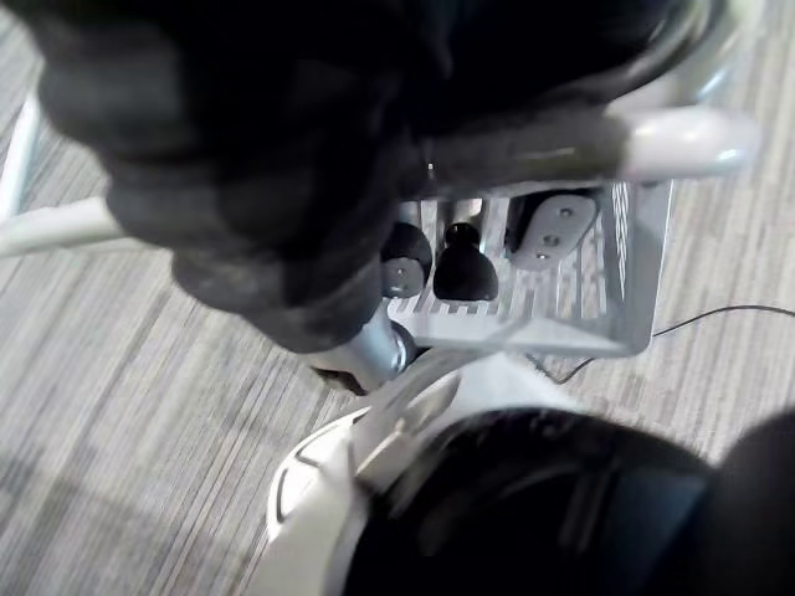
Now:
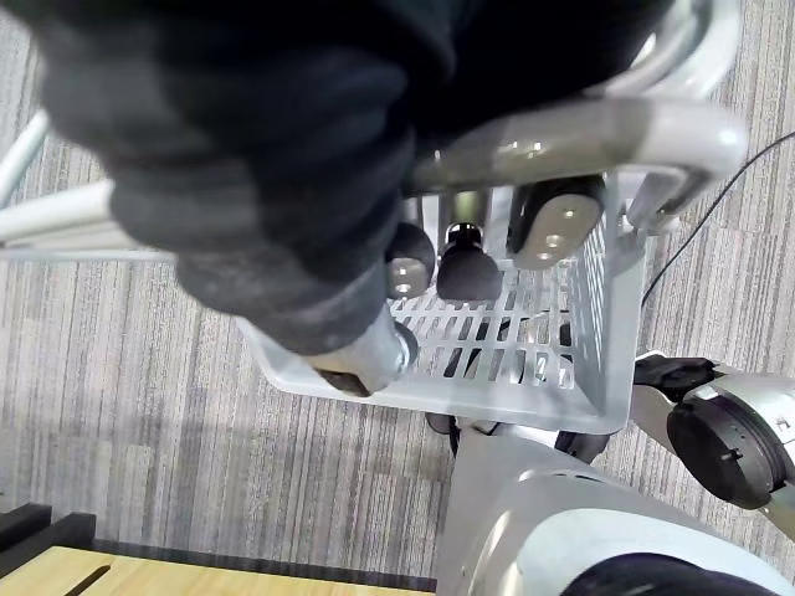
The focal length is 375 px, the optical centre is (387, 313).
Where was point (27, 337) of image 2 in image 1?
out of view
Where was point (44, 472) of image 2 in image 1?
out of view
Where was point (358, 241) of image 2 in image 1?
on the gripper
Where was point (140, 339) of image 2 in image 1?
[44, 388]
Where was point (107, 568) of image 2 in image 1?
out of view
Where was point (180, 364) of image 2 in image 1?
[76, 427]
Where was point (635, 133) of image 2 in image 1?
moved
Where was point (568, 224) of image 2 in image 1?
on the gripper
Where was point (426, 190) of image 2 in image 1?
on the gripper
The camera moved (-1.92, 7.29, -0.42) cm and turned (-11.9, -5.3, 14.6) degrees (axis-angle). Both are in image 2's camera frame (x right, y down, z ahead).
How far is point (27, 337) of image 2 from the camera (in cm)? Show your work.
In image 1: out of view, so can't triangulate
Depth ≈ 71.1 cm
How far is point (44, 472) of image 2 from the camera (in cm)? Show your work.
In image 1: out of view, so can't triangulate
Depth ≈ 71.4 cm
